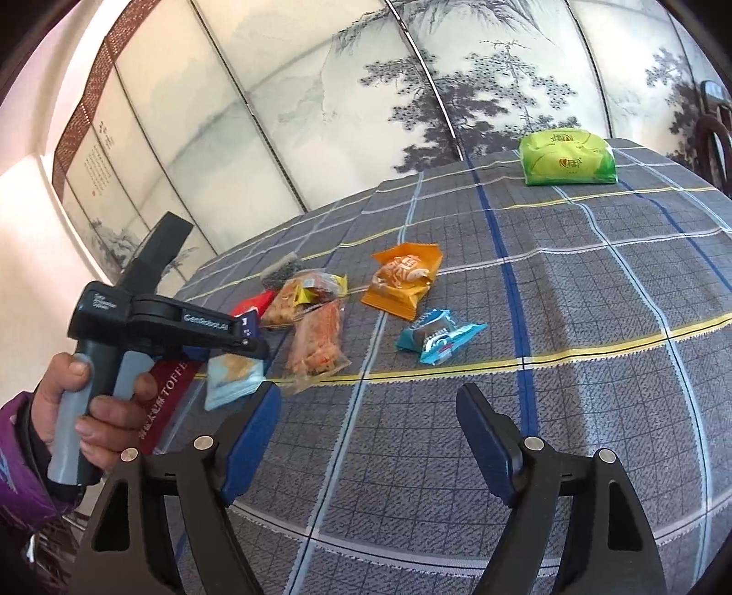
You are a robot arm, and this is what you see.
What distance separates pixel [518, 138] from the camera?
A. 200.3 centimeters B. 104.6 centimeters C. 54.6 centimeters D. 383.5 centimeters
C.
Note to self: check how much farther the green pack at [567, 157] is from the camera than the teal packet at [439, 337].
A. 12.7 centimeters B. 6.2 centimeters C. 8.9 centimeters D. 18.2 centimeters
C.
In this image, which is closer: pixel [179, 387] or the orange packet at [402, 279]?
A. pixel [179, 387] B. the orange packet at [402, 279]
B.
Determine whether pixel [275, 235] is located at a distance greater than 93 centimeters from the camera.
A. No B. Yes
A.
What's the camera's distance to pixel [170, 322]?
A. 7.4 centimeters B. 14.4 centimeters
B.
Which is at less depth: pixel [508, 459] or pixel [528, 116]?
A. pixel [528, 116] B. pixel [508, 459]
B.
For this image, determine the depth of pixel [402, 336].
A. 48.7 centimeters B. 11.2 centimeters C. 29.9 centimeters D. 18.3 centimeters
D.
